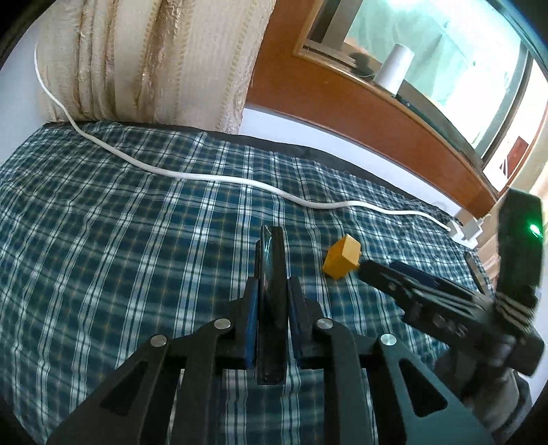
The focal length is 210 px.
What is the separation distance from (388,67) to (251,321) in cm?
40.9

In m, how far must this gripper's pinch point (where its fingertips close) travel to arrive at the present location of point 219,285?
0.048

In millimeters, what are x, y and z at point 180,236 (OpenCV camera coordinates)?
(-78, 6, 171)

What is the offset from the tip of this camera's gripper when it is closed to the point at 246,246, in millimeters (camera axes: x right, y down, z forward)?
(-21, -19, 57)

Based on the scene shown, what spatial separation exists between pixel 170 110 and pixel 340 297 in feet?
1.094

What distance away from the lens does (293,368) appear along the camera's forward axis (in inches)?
5.07

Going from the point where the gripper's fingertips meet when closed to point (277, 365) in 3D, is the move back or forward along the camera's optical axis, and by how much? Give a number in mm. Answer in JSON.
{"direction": "back", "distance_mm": 40}

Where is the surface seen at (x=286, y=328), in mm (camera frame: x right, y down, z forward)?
(9, 53, 103)

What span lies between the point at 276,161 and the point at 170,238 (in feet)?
0.635

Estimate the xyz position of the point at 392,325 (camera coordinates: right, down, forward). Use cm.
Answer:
(12.8, 10.0, 17.7)

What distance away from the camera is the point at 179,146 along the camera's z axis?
0.247 m

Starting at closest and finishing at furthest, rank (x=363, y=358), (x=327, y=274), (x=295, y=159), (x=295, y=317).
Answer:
(x=363, y=358) → (x=295, y=317) → (x=327, y=274) → (x=295, y=159)

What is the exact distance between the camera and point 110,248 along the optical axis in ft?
0.455

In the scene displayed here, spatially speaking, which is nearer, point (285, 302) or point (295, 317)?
point (295, 317)

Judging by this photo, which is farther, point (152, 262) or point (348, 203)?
point (348, 203)

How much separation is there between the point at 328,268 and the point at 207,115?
0.890 feet

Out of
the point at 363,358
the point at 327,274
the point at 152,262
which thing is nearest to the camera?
the point at 363,358

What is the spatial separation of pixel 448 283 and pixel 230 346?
19.6 cm

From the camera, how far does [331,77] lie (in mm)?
252

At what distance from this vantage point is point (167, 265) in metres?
0.151

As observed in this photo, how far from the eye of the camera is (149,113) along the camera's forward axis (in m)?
0.255

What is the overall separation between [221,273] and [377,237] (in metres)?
0.214

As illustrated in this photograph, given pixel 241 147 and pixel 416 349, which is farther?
pixel 241 147

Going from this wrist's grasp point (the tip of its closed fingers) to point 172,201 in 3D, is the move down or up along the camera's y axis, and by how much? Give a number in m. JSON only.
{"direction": "up", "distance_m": 0.063}

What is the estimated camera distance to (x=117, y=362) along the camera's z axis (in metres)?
0.090

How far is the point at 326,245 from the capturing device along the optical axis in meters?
0.216

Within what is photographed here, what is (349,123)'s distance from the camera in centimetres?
31.6
